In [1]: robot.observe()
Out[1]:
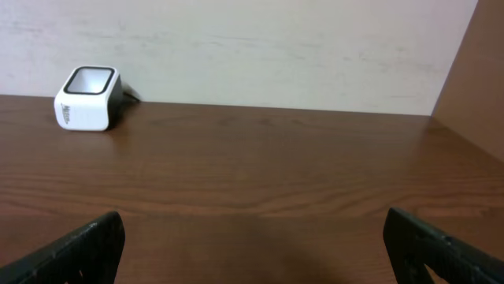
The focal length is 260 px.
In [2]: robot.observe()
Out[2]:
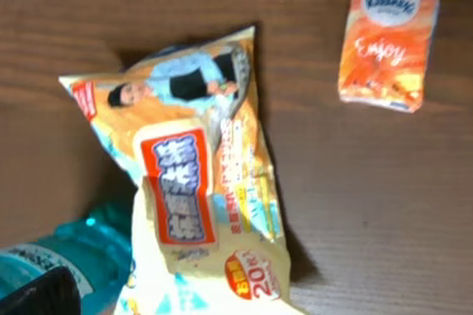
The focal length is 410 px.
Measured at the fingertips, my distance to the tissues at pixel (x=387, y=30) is 21 centimeters.
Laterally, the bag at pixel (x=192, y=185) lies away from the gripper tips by 5 centimeters left.
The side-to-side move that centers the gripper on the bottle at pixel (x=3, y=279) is 13 centimeters left.
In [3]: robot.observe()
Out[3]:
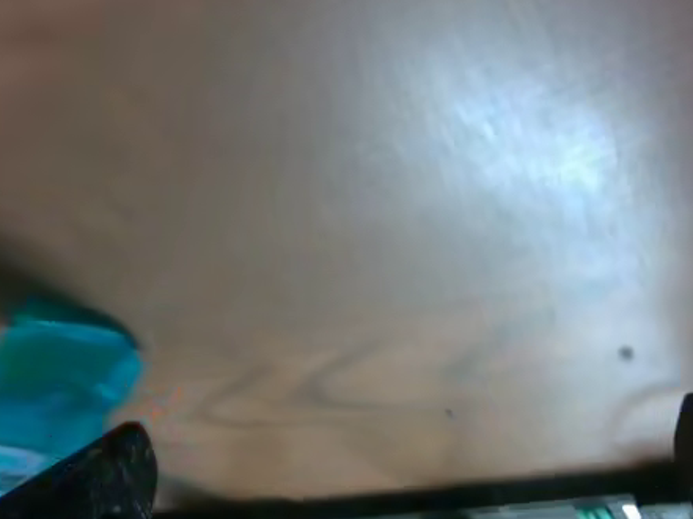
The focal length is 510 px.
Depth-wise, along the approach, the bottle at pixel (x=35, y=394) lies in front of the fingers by 13 centimeters.
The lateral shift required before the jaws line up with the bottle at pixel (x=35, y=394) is 18 centimeters left.
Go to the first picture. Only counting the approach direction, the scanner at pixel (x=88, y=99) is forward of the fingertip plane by 35 centimeters.
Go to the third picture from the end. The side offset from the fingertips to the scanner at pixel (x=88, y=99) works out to 28 centimeters left.
